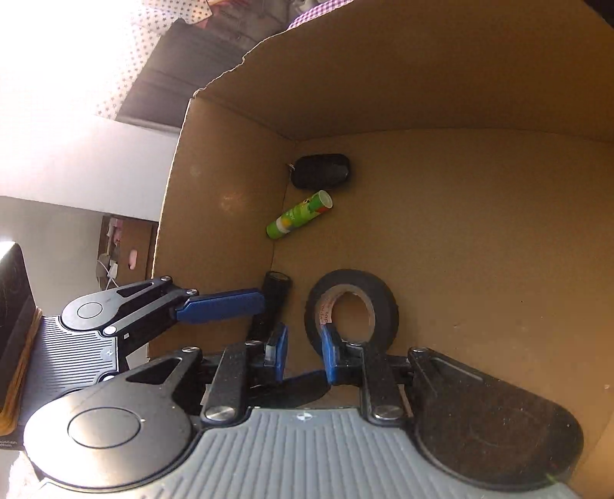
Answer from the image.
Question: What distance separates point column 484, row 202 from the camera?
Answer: 0.140m

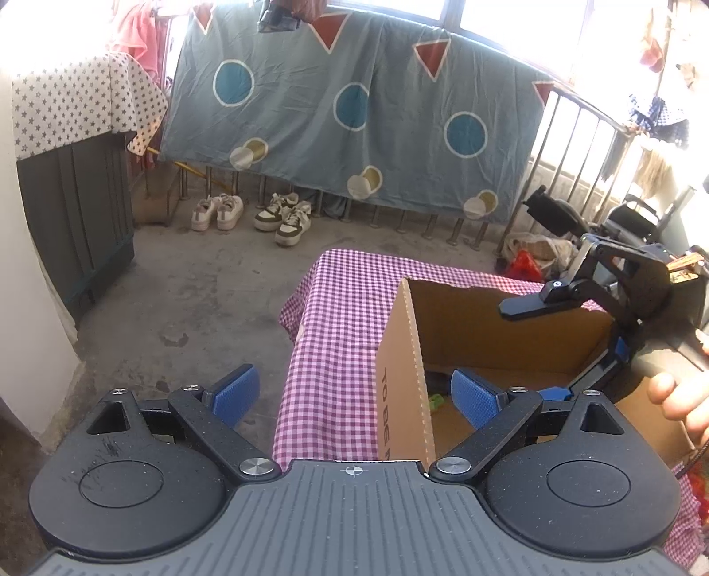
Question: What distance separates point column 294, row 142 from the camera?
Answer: 1.323m

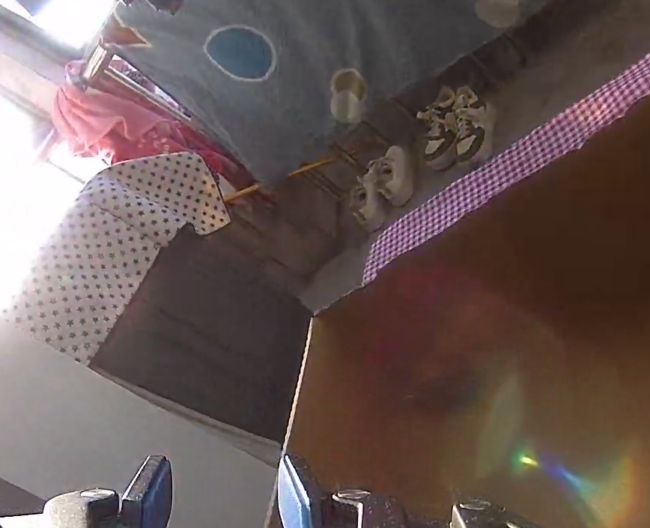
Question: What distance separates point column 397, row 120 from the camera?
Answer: 1.728m

